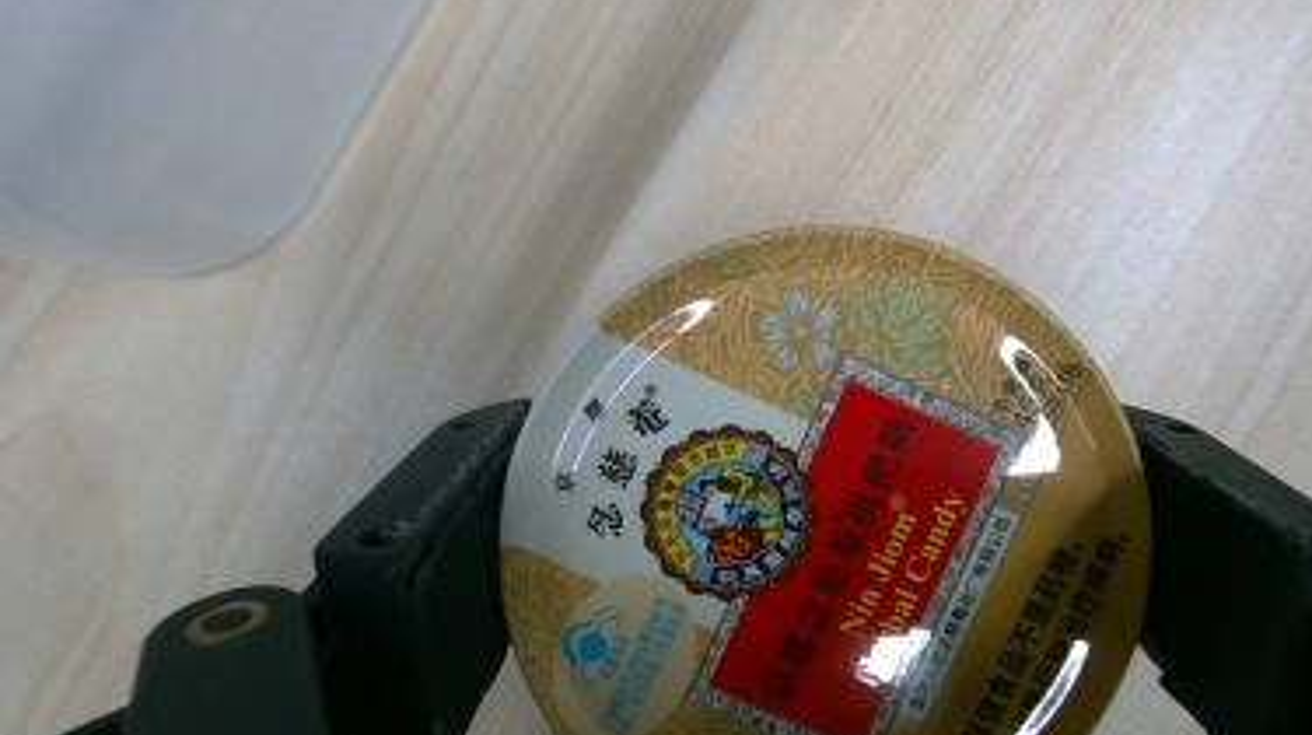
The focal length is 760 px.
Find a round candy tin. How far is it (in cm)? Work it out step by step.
Pixel: (827, 530)
Edge pixels: (505, 521), (1145, 521)
Apparent size = 1145 − 505 = 640 px
Actual size ≈ 6.7 cm
Distance = focal length × actual size / apparent size = 760 × 6.7 / 640 = 8.0 cm
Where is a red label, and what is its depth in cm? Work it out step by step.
Pixel: (827, 638)
Edge pixels: (787, 719), (928, 418)
Apparent size = √((928 − 787)² + (719 − 418)²) = 332 px
Actual size ≈ 3.5 cm
Distance = focal length × actual size / apparent size = 760 × 3.5 / 332 = 8.0 cm
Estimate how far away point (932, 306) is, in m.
0.08
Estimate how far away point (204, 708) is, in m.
0.05
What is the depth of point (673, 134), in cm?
12.4
